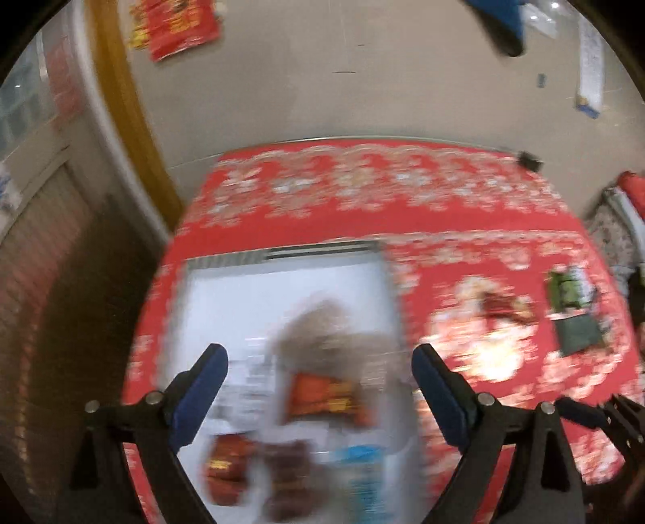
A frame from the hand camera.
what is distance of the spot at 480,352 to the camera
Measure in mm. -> About 207 mm.
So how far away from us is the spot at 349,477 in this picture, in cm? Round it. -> Roughly 14 cm from the viewpoint.
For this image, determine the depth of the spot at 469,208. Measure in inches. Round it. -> The spot at 469,208 sits about 13 in away.
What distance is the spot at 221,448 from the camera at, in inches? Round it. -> It's about 6 in away.
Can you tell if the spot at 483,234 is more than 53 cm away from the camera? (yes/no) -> No.
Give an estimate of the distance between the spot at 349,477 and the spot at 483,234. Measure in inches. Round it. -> roughly 14 in
